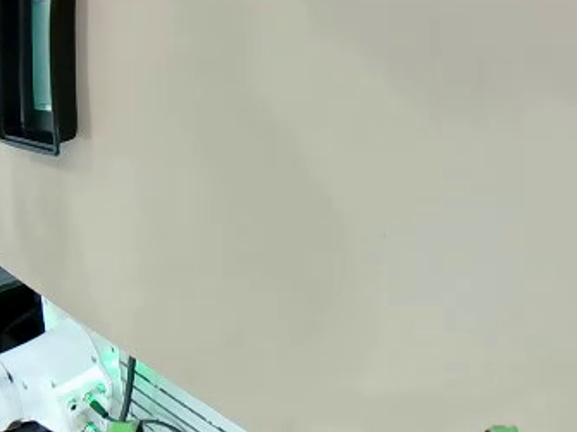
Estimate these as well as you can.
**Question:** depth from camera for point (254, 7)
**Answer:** Roughly 38.8 centimetres from the viewpoint.

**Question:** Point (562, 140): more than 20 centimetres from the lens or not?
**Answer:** yes

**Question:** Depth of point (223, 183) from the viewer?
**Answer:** 44.0 centimetres from the camera.

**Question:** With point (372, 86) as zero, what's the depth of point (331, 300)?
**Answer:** Just about 5.4 centimetres.

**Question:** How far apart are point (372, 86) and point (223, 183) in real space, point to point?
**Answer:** Just about 14.5 centimetres.

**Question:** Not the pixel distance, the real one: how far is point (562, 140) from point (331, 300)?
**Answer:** 18.3 centimetres or so.

